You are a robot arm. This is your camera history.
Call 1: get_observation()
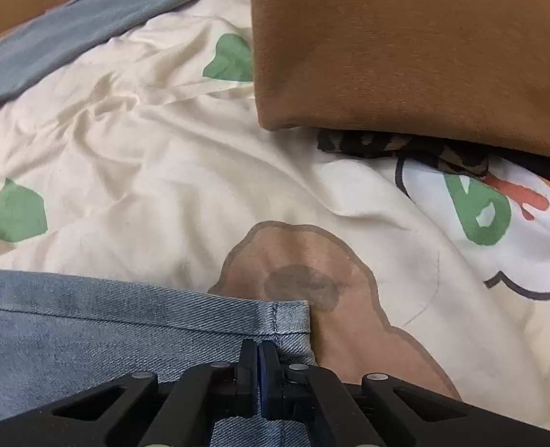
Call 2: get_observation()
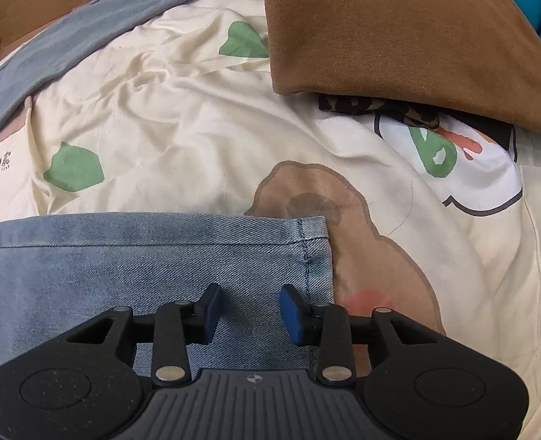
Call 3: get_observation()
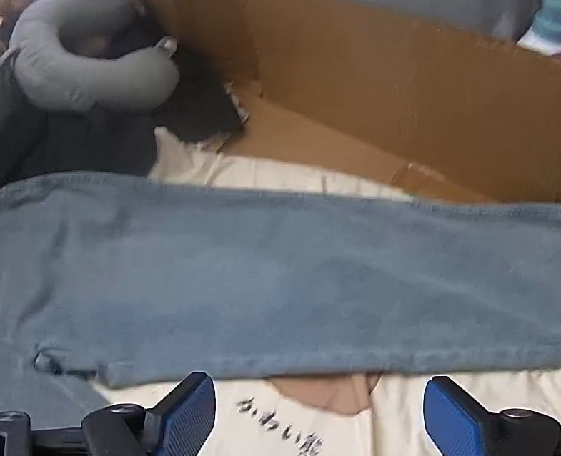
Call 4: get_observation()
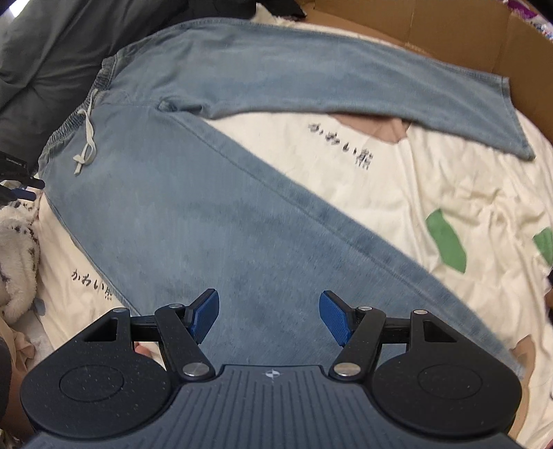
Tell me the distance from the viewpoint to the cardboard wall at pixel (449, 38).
35 cm
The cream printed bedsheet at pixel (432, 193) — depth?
28 cm
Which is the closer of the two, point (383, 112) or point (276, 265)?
point (276, 265)
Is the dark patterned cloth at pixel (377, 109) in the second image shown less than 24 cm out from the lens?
yes
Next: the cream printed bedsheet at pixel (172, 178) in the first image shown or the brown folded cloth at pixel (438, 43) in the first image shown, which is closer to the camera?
the brown folded cloth
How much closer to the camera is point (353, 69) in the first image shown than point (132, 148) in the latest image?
22 cm
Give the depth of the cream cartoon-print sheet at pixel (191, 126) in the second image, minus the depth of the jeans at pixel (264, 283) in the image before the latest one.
-44 cm
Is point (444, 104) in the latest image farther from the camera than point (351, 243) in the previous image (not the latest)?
no
